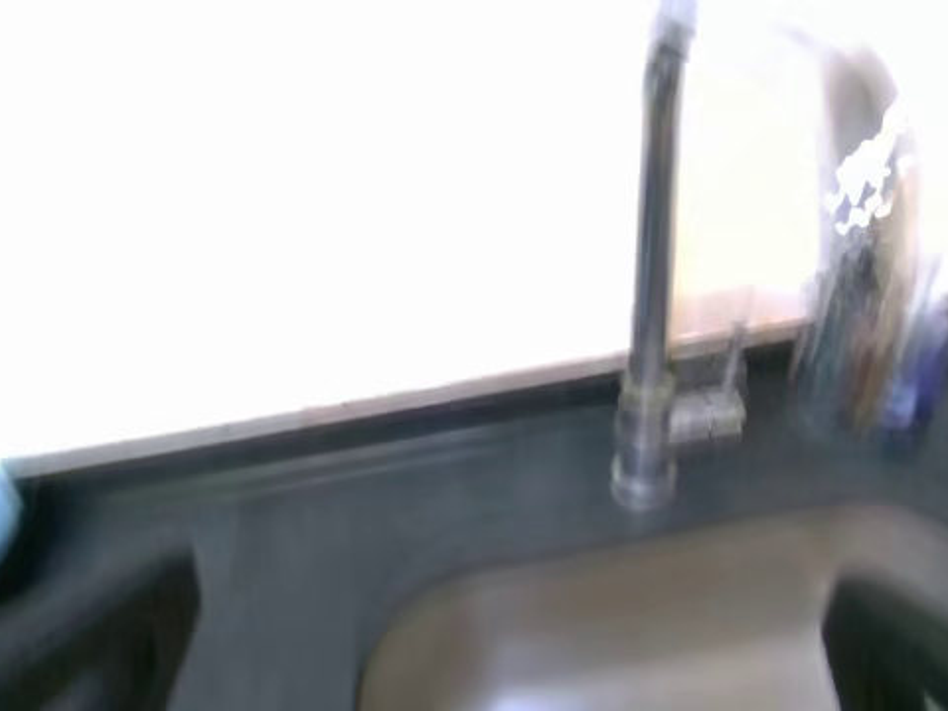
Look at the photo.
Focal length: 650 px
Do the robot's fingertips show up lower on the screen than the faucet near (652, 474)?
Yes.

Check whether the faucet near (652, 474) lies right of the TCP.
Yes.

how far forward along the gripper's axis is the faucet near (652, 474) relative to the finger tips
Approx. 13.4 in.

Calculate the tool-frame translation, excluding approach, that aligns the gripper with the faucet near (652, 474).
4.2 in to the right, then 9.6 in down.

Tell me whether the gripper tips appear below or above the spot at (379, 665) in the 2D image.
Above.

